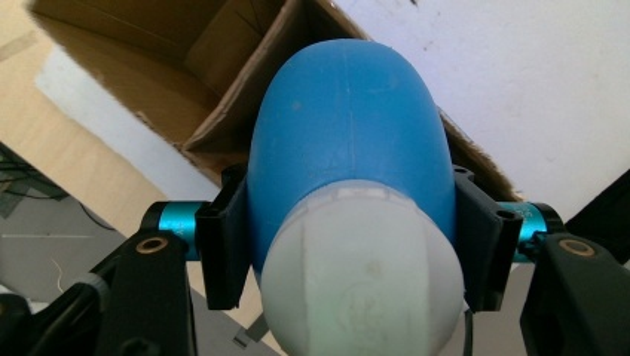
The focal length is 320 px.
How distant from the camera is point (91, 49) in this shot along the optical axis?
17.4 centimetres

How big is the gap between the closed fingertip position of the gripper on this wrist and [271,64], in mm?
94

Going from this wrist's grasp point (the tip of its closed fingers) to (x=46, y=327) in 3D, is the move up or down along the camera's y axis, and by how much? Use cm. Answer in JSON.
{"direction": "down", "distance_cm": 1.9}

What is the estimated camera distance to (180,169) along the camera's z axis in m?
0.35

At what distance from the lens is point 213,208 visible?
0.08m

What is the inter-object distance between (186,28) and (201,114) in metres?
0.10

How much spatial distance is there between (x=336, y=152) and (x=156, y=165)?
1.057 ft

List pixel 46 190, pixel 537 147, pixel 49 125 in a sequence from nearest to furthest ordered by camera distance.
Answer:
pixel 537 147 → pixel 49 125 → pixel 46 190

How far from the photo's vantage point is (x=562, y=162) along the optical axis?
1.011 ft

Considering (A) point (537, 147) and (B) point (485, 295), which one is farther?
(A) point (537, 147)

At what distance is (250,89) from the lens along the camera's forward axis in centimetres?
16.8

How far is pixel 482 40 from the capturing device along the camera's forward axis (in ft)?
0.95

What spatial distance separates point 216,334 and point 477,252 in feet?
4.18

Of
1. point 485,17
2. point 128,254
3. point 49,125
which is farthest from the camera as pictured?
point 49,125

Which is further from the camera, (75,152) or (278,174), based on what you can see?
(75,152)

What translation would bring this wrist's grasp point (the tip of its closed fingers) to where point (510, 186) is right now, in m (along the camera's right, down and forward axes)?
(0.082, -0.004, 0.037)

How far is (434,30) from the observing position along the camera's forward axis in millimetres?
292

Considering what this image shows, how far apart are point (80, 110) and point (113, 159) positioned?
5.9 centimetres

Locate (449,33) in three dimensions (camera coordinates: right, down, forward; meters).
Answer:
(0.122, -0.132, 0.291)

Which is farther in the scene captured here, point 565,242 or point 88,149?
point 88,149

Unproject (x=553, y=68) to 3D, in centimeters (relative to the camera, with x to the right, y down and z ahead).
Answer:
(21.7, -10.0, 29.1)

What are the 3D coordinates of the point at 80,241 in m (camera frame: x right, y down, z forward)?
(-0.822, 0.221, 1.122)

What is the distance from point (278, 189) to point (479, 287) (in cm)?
5.8

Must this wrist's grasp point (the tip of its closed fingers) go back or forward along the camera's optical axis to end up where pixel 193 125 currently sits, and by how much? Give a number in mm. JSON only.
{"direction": "forward", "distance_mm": 86}

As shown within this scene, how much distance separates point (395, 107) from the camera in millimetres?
88

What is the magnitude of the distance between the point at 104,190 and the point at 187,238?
0.36m

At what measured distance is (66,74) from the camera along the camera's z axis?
1.088ft
